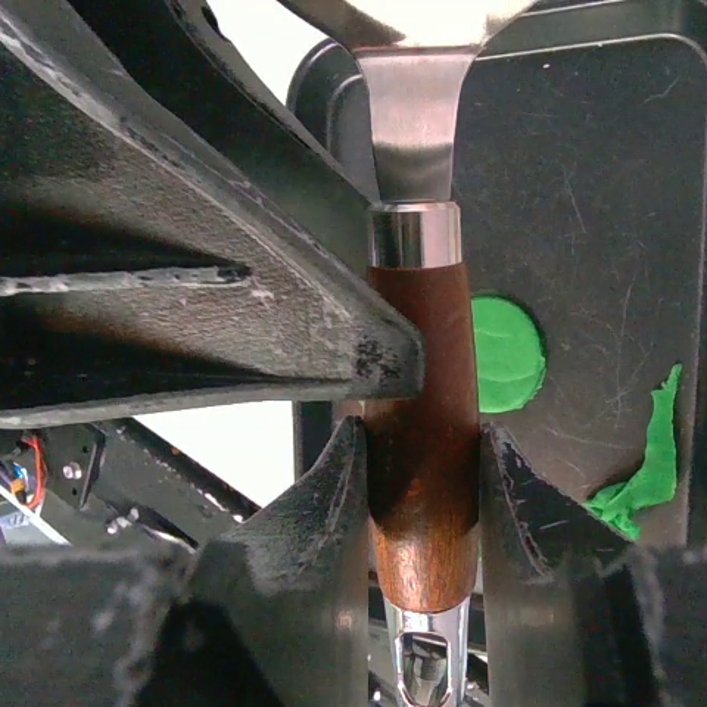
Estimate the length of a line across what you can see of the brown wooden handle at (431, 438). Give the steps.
Physical size: about 2.2 cm
Edge pixels: (368, 441), (477, 437)
Size in the image = sqrt((477 - 368)^2 + (441 - 437)^2) = 109 px
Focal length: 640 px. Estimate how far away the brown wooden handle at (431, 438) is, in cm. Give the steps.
Depth = focal length * physical size / size in the image = 640 * 2.2 / 109 = 12.9 cm
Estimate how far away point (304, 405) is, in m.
0.388
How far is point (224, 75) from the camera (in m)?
0.139
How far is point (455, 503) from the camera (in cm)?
13.2
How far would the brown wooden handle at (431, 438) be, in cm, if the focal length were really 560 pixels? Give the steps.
Depth = focal length * physical size / size in the image = 560 * 2.2 / 109 = 11.3 cm
